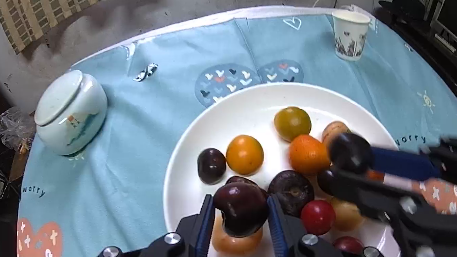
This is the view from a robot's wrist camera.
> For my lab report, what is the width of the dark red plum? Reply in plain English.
Looks like 28 mm.
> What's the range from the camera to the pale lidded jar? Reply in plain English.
Roughly 205 mm.
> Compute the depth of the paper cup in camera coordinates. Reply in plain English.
Depth: 274 mm.
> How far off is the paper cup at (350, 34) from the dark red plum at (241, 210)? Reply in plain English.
Close to 332 mm.
